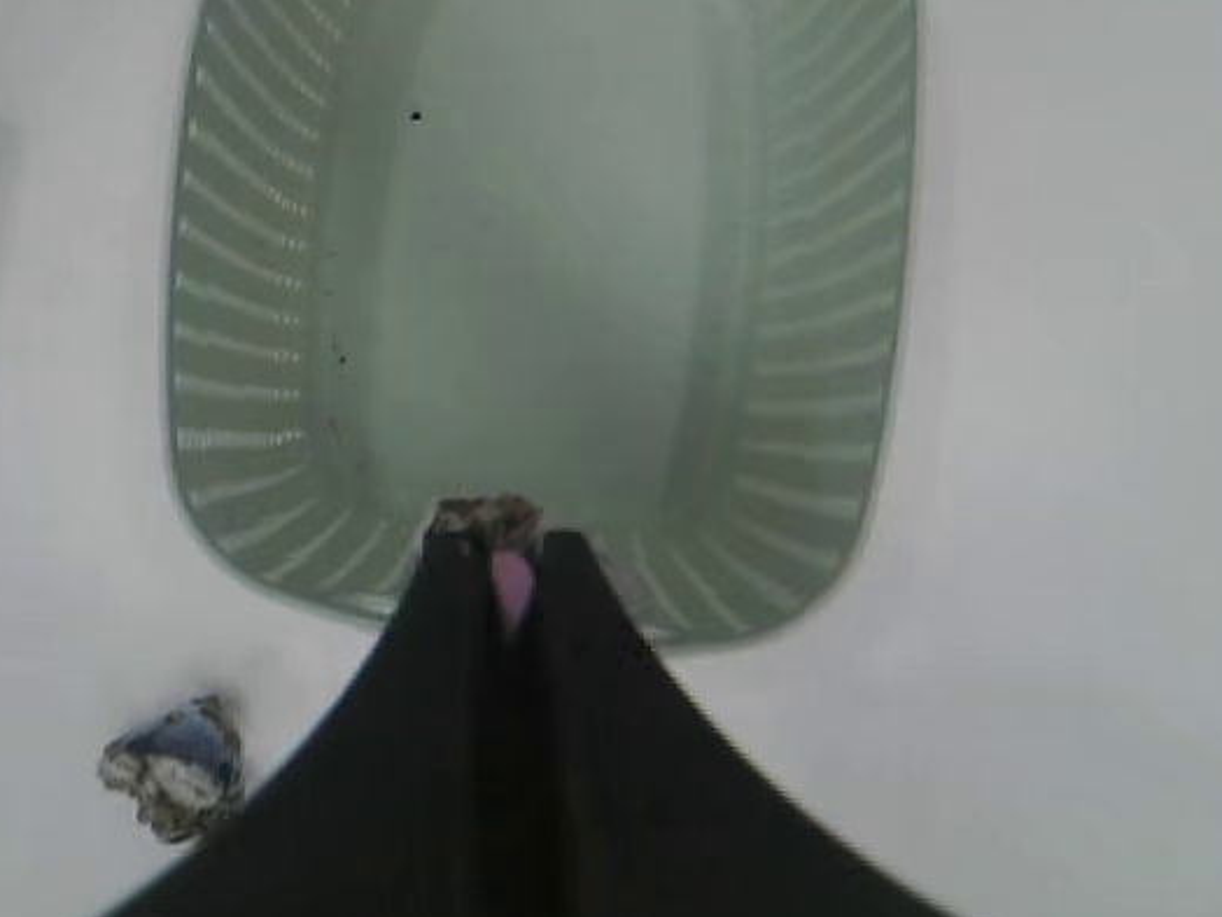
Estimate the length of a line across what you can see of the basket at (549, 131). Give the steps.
Physical size: about 15.9 cm
Edges: (173, 227), (906, 227)
Size in the image = 906 - 173 = 733 px
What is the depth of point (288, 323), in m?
0.31
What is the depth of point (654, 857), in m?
0.07
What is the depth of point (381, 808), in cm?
7.2
